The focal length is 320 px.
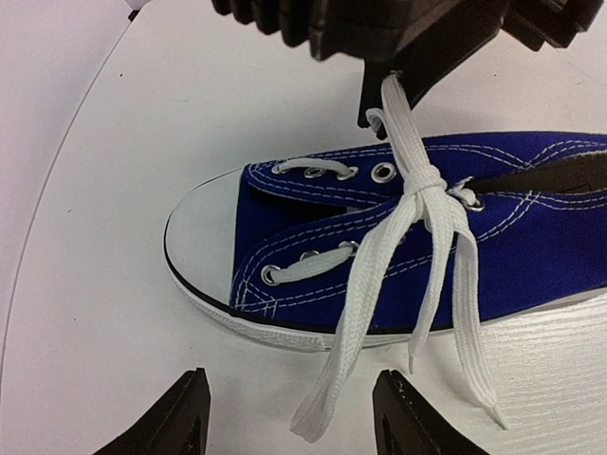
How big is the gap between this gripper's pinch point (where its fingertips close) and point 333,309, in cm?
3.9

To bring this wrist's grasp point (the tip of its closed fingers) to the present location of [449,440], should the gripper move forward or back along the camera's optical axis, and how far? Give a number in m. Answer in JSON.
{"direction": "back", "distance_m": 0.040}

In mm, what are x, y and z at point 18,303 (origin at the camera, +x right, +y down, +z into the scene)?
(-317, 94, 268)

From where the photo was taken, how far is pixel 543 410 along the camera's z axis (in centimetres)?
9.8

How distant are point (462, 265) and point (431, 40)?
79mm

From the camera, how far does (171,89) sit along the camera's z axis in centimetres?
29.3

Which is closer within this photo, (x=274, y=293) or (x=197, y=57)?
(x=274, y=293)

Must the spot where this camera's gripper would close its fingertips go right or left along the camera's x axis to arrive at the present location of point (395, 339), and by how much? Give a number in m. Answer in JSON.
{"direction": "right", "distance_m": 0.043}

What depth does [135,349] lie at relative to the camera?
0.19m

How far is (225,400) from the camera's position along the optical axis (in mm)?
154

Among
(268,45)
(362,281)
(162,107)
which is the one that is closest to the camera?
(362,281)

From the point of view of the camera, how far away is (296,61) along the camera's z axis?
24.0cm

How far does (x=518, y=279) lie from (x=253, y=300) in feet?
0.35

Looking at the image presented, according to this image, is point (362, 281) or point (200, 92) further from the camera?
point (200, 92)

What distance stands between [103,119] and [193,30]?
0.15 m

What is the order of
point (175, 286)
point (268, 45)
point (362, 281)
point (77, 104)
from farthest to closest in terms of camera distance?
point (77, 104)
point (268, 45)
point (175, 286)
point (362, 281)

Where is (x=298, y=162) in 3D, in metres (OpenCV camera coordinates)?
(0.001, -0.025, 0.135)

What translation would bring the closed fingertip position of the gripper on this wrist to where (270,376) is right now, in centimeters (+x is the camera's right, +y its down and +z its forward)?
(-1.3, 2.7, 5.8)

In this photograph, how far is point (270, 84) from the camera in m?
0.24

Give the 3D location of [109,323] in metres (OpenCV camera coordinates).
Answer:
(-0.137, 0.075, 0.204)

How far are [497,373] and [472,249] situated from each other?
0.235ft

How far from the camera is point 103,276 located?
8.83 inches

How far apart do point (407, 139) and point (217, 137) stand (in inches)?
6.57

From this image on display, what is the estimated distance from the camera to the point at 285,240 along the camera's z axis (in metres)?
0.13

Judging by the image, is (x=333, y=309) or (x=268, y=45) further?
(x=268, y=45)

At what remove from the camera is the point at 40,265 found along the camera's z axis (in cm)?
27.2

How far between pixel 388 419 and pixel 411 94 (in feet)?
0.38
